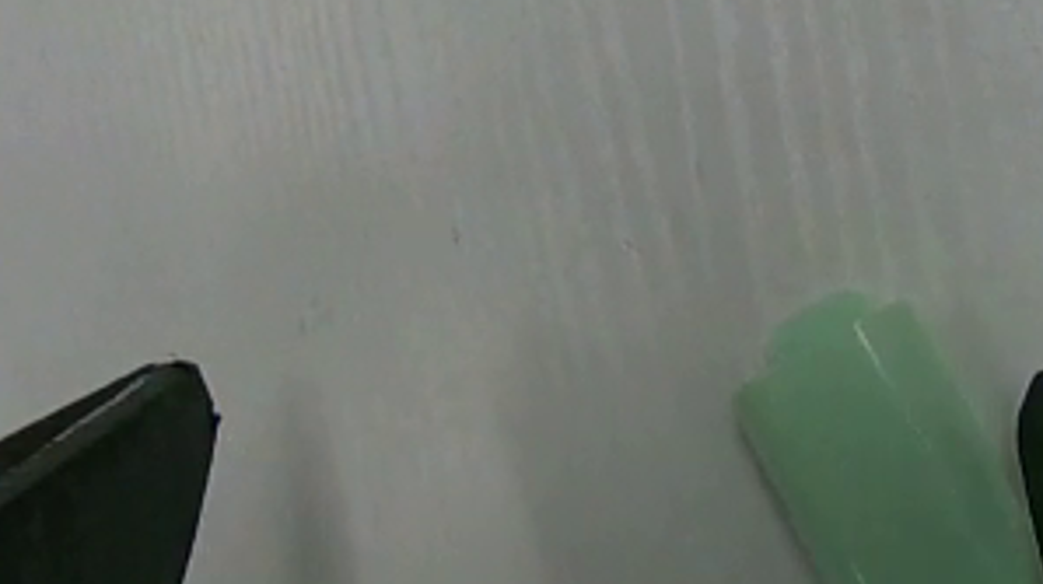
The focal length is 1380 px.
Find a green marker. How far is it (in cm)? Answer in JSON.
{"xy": [866, 435], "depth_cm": 16.8}
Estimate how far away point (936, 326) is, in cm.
16.7
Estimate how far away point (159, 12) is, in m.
0.204
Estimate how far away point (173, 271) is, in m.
0.200
